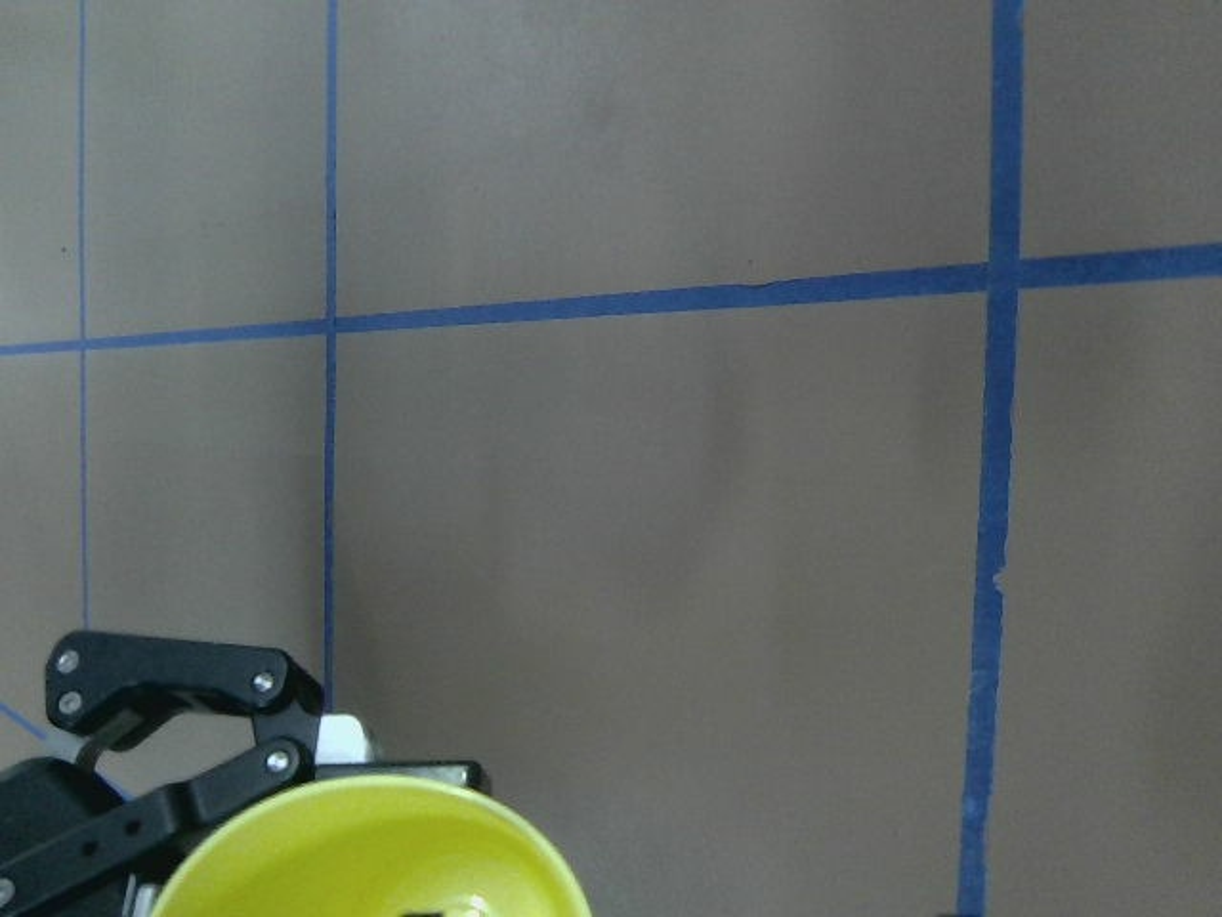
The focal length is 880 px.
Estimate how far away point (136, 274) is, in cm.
73.2
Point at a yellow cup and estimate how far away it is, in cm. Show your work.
Pixel: (354, 845)
Edge pixels: (201, 846), (550, 846)
Size in the image = 550 - 201 = 349 px
True size ~ 7.0 cm
Depth = focal length * true size / size in the image = 880 * 7.0 / 349 = 17.7 cm
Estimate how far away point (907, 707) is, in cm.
32.4
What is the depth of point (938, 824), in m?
0.318
